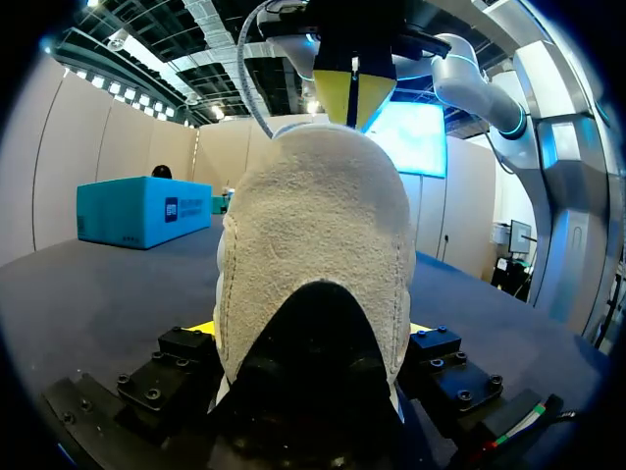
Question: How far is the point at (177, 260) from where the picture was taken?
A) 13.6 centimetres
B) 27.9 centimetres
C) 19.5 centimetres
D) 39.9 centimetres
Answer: B) 27.9 centimetres

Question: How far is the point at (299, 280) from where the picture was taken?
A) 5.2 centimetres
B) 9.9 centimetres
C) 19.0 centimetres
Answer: A) 5.2 centimetres

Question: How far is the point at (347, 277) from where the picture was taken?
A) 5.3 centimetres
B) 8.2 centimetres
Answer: A) 5.3 centimetres

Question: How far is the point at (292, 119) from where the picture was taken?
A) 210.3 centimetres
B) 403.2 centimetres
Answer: A) 210.3 centimetres

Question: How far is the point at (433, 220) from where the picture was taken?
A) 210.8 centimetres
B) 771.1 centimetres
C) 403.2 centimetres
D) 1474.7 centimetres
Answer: A) 210.8 centimetres

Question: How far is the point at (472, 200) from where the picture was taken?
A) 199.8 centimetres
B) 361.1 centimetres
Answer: A) 199.8 centimetres

